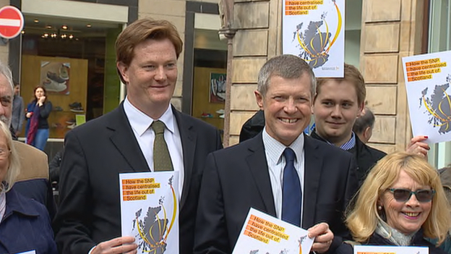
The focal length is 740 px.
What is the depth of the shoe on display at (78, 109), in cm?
1903.1
